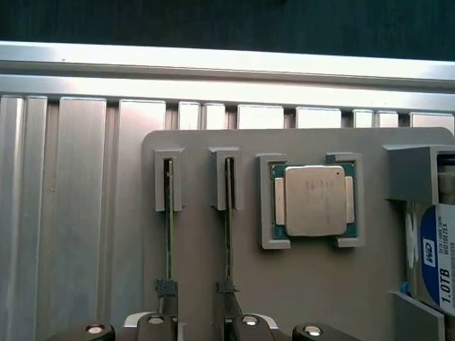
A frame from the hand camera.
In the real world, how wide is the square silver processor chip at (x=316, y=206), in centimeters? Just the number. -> 3.8
